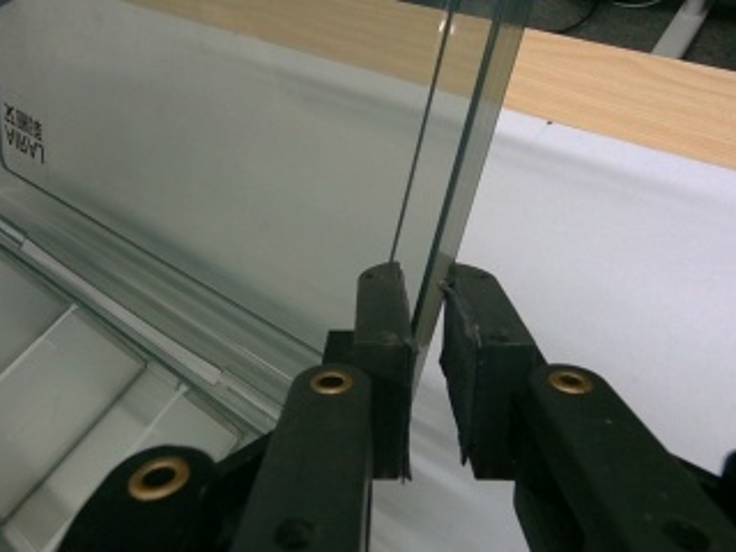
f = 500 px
the spot at pixel [734, 81] depth (from camera) (centimetres): 25.0
the spot at pixel [714, 359] camera depth (centimetres): 15.0
the spot at pixel [732, 258] camera range (centimetres): 16.9
further back: the spot at pixel [553, 419] or the spot at pixel [566, 116]: spot at pixel [566, 116]
Distance (the spot at pixel [714, 359], the spot at pixel [231, 325]) (centimetres): 15.1
the spot at pixel [548, 201] depth beyond the spot at pixel [231, 325] (centimetres): 3.4
